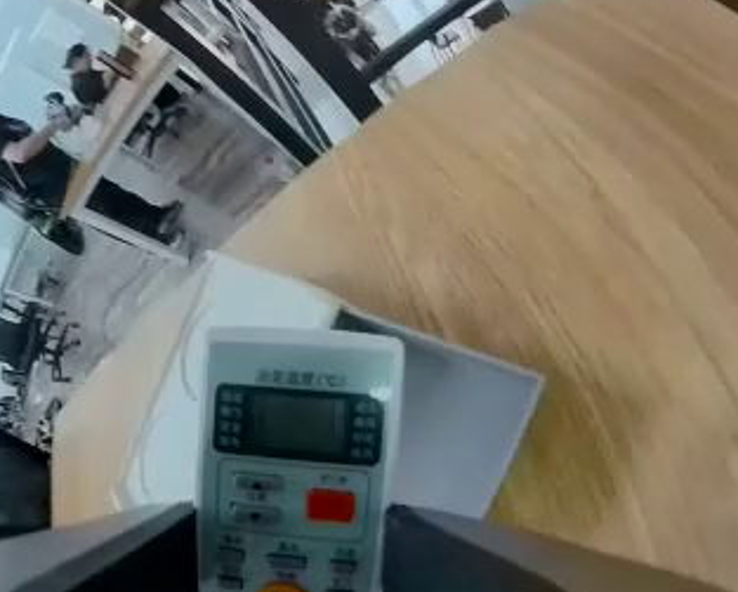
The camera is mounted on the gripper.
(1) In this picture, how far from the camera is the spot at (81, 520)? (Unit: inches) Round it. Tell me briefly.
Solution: 15 inches or so.
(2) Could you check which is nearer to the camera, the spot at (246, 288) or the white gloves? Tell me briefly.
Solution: No white gloves in view, so I can't say.
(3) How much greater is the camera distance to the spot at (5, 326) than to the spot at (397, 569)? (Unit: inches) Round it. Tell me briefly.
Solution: 91 inches behind.
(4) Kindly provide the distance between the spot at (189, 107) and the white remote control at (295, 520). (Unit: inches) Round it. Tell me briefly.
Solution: Just about 144 inches.
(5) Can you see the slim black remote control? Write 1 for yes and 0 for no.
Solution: 0
